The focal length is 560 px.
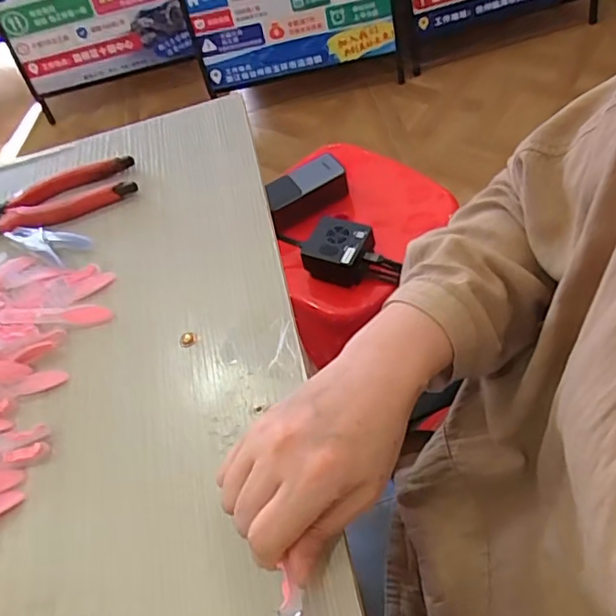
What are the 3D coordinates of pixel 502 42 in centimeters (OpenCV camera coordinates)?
(64.2, -87.5, 180.5)

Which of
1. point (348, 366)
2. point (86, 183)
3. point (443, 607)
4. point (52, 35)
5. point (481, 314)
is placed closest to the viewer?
point (348, 366)

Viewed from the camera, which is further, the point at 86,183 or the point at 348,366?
the point at 86,183

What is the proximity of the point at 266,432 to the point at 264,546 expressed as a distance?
0.171ft

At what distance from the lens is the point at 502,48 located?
178.0 cm

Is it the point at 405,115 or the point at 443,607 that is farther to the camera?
the point at 405,115

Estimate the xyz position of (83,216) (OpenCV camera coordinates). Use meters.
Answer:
(-0.187, -0.077, 0.476)

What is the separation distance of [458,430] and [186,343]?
8.42 inches

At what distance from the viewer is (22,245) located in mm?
461

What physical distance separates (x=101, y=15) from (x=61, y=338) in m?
1.806

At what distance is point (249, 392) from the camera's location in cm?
35.5

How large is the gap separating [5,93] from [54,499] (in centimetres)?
253.7

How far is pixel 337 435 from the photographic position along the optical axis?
0.268 metres

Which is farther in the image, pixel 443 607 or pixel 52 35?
pixel 52 35

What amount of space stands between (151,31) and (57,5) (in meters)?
0.290

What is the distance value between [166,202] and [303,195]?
328 mm

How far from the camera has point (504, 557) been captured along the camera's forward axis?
38.7cm

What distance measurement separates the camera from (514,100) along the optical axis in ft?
5.123

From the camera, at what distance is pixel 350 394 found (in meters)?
0.291

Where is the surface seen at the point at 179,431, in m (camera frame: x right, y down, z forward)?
(-0.081, 0.079, 0.358)

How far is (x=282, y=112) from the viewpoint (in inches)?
67.88

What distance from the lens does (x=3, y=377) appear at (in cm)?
39.1

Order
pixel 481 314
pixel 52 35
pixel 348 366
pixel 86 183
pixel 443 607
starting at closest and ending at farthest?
pixel 348 366, pixel 481 314, pixel 443 607, pixel 86 183, pixel 52 35
